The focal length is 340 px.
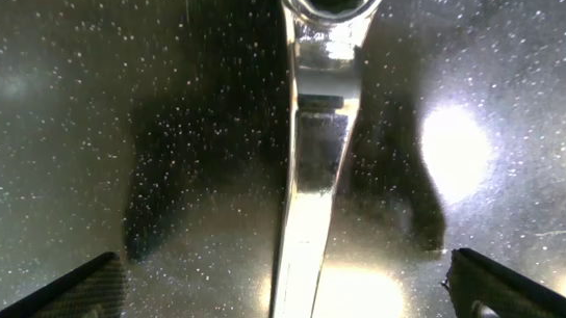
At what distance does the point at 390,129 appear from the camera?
88 mm

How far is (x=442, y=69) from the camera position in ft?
0.271

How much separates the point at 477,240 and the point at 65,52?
12.4 cm

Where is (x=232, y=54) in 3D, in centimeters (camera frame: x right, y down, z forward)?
(-1.2, -2.5, 7.9)

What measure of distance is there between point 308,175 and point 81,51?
2.39 inches

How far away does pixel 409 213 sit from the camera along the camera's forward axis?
0.324 ft

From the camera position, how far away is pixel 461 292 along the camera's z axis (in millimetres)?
89

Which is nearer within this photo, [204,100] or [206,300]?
[204,100]

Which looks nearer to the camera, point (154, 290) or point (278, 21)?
point (278, 21)

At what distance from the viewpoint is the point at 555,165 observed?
0.307ft

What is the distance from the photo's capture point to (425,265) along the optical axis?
107 mm

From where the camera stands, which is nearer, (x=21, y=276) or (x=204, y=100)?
(x=204, y=100)

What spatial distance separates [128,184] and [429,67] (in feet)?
0.277

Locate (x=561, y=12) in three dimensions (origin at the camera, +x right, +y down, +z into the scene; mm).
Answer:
(65, -34, 78)

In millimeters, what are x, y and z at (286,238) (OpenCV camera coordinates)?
(1, 20, 85)

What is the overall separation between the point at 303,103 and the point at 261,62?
0.017 m

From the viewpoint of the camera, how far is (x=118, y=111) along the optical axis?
0.275 ft

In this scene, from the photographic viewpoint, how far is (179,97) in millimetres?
83

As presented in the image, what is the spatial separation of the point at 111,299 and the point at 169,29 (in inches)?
2.99

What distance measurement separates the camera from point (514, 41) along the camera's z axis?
8.0cm

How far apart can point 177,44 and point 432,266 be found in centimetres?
9.8
